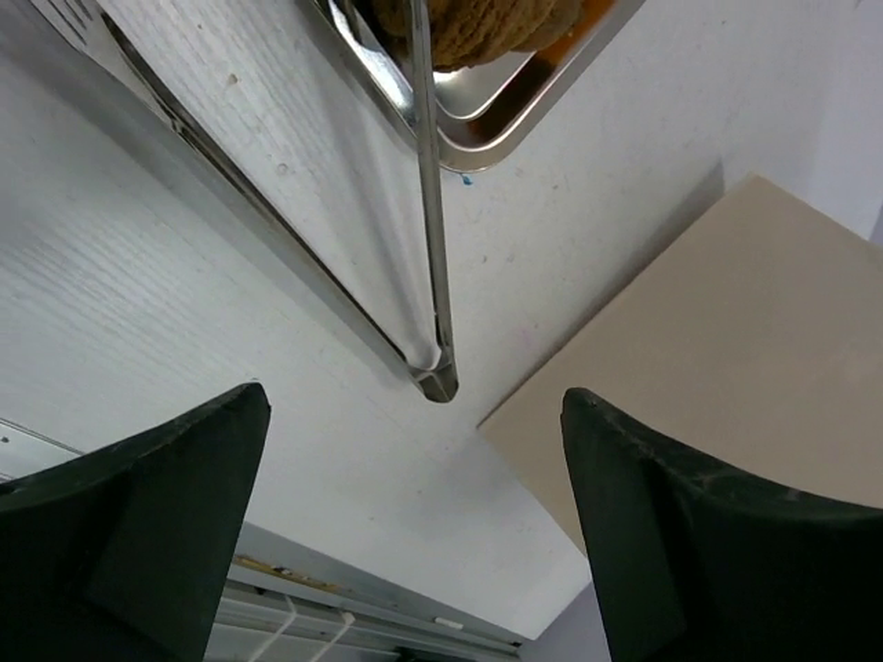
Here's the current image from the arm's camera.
> left or right to line up w/ the tray near (x=491, y=104)?
Right.
> Project the fingertip-to-tray near (x=491, y=104) vector onto the approach axis: how long is it? Report lengths in cm.
Roughly 14.9 cm.
